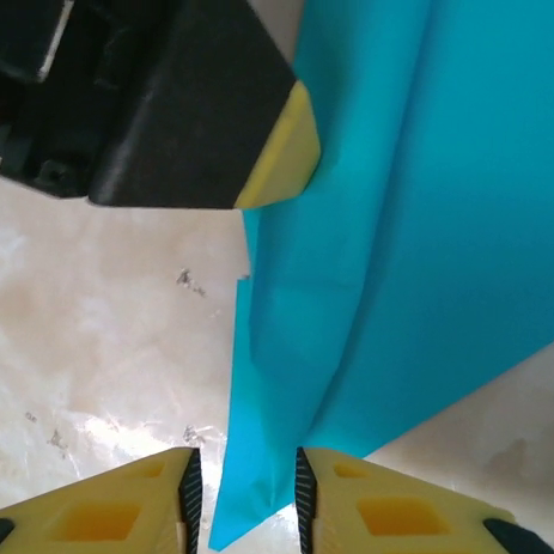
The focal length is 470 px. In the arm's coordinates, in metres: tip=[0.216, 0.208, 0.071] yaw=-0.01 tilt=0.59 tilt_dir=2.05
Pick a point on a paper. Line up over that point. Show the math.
Paper: pixel (425, 214)
Spot straight below the gripper: (305, 414)
Offset right in the picture ≈ 0.037 m
Offset up in the picture ≈ 0.062 m
Picture right, in the arm's axes = (cos(yaw), sin(yaw)) = (cos(-0.01), sin(-0.01)) = (1.000, -0.010)
Picture up, in the arm's axes = (-sin(yaw), cos(yaw)) = (0.010, 1.000)
Move = offset right · picture right + offset up · picture up = 0.037 · (1.000, -0.010) + 0.062 · (0.010, 1.000) = (0.038, 0.062) m
Goal = tip + move = (0.216, 0.208) + (0.038, 0.062) = (0.254, 0.270) m
Distance to move = √(0.038² + 0.062²) = 0.073 m
Lined up before moving (within 0.02 m)? 0.073 ≥ 0.02, so no
